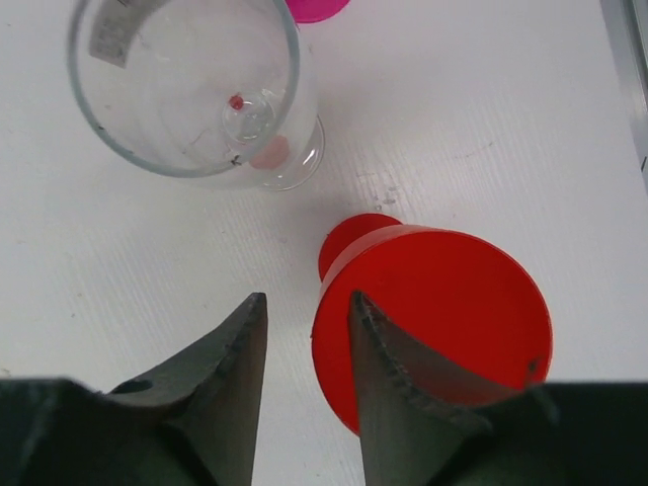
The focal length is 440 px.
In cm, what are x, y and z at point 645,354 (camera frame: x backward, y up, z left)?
(-33.3, -8.5, -24.2)

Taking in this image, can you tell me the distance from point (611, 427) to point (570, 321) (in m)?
0.342

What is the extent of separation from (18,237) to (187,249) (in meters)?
0.124

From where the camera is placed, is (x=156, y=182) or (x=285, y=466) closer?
(x=156, y=182)

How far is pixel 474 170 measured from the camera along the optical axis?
1.022 ft

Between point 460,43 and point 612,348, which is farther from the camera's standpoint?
point 612,348

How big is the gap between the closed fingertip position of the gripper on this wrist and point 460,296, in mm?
53

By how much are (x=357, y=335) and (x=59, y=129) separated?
0.944 ft

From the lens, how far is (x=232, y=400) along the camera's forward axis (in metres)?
0.079

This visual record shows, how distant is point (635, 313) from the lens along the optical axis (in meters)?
0.328

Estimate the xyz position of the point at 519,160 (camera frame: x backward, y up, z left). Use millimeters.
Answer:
(-311, 58, -138)

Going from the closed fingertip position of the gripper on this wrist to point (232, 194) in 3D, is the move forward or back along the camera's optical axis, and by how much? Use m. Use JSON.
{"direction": "forward", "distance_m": 0.159}

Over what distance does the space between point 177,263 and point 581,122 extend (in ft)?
0.992

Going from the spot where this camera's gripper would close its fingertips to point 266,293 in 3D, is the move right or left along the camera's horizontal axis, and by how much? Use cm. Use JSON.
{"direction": "left", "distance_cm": 3.6}

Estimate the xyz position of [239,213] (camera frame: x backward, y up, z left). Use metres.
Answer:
(-0.311, 0.021, 0.061)

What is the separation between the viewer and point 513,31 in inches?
11.79

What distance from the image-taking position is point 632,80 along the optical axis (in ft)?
1.023

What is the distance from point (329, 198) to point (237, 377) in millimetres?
234

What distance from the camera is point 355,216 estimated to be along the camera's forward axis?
312mm

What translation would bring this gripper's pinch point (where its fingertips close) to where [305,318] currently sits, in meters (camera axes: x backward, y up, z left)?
(-0.173, -0.037, 0.008)

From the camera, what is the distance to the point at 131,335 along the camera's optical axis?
0.320 meters

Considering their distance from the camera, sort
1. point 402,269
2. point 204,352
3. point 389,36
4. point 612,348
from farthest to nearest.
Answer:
point 612,348
point 389,36
point 402,269
point 204,352

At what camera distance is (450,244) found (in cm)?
14.9

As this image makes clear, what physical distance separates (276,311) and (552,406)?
296mm

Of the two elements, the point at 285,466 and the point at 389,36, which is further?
the point at 285,466

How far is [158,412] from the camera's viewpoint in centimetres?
4.3

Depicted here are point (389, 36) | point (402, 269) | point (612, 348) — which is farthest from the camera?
point (612, 348)
